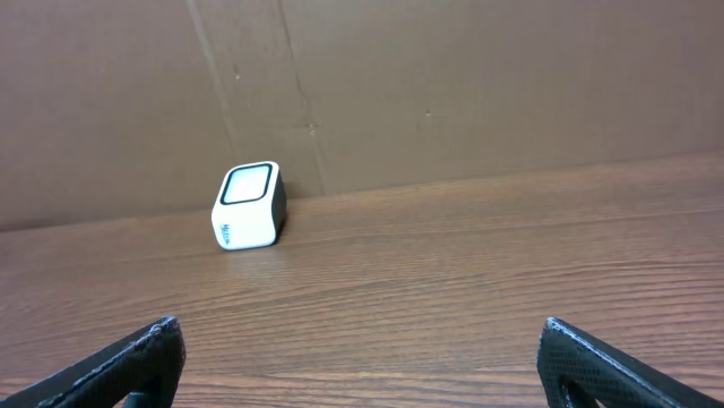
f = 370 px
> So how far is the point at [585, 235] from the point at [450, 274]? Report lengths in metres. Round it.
0.17 m
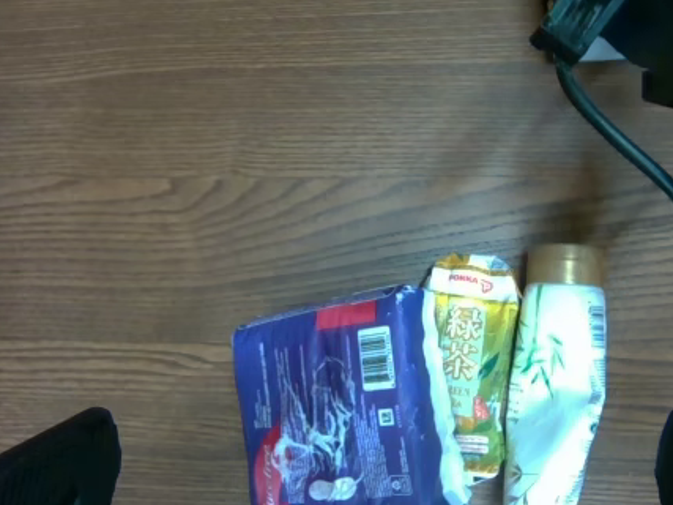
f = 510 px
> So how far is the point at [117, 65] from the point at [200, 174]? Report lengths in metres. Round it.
0.12 m
